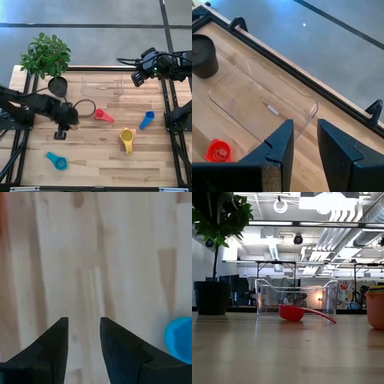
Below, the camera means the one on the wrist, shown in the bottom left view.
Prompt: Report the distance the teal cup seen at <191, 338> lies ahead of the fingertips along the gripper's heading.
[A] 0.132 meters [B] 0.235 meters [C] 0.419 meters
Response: [A] 0.132 meters

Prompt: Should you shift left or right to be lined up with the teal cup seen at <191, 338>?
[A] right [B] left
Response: [A] right

